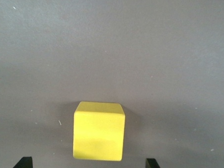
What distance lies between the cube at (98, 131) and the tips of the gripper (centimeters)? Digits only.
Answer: 3.2
